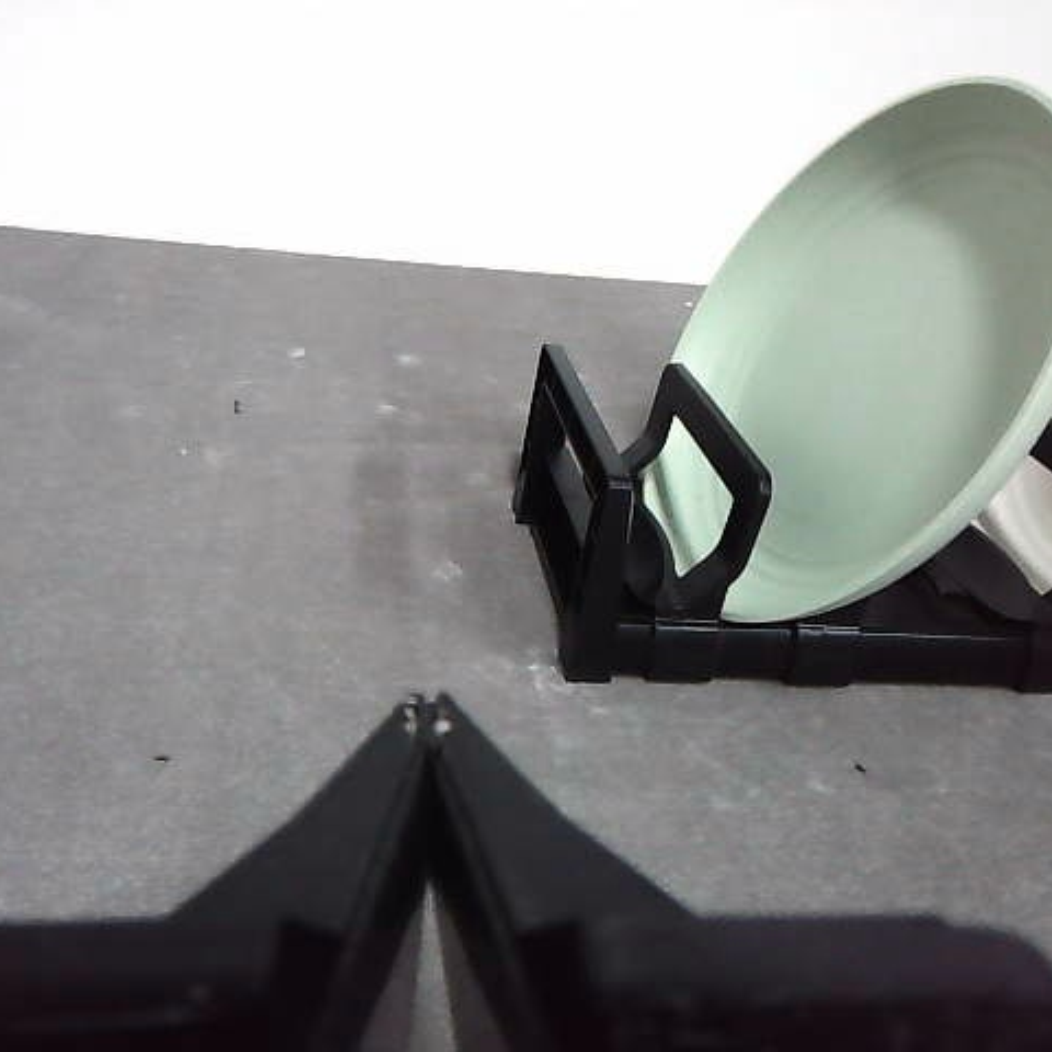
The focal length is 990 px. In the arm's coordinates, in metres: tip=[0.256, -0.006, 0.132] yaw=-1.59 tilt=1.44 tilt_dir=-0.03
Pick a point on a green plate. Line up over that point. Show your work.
Green plate: at (884, 351)
Going straight down, the gripper lands: below the picture
Error right in the picture: about 0.165 m
Error up in the picture: about 0.241 m
Picture right, in the arm's axes = (cos(yaw), sin(yaw)) = (cos(-1.59), sin(-1.59)) = (-0.019, -1.000)
Picture up, in the arm's axes = (-sin(yaw), cos(yaw)) = (1.000, -0.019)
Move = error right * picture right + error up * picture up = 0.165 * (-0.019, -1.000) + 0.241 * (1.000, -0.019) = (0.238, -0.170) m
New position = tip + move = (0.256, -0.006) + (0.238, -0.170) = (0.494, -0.176) m
Length of the move = sqrt(0.238^2 + (-0.170)^2) = 0.292 m
Already lined up (within 0.02 m)? 0.292 >= 0.02, so no
